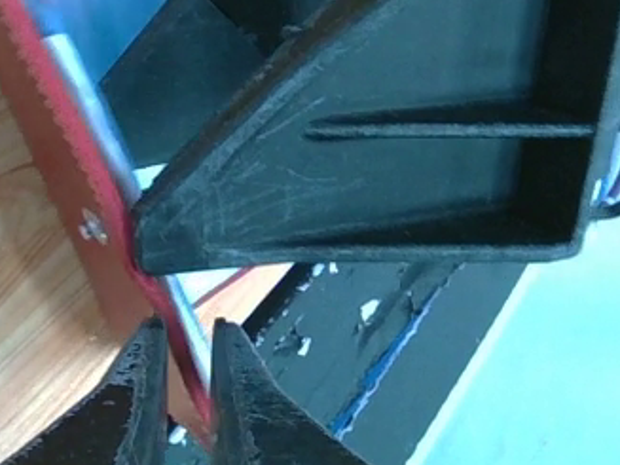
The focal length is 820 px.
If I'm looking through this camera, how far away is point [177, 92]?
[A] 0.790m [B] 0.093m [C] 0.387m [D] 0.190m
[D] 0.190m
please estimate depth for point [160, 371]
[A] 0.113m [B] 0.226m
[A] 0.113m
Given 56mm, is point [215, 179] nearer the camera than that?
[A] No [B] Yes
[A] No
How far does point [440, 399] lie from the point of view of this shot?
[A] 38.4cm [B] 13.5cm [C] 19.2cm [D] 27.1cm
[A] 38.4cm
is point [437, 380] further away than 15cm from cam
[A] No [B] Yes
[B] Yes
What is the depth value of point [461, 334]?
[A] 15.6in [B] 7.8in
[A] 15.6in
